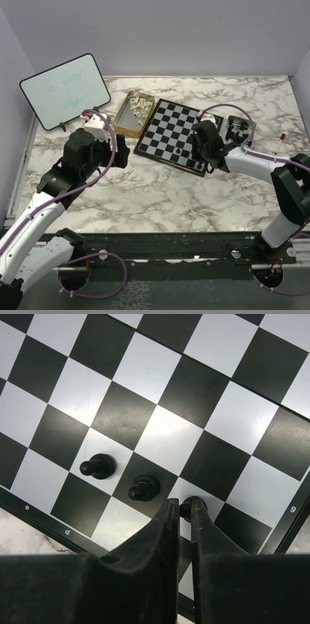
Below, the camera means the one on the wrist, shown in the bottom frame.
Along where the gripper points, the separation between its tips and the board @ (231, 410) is 0.05 m.
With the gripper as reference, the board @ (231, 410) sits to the right.
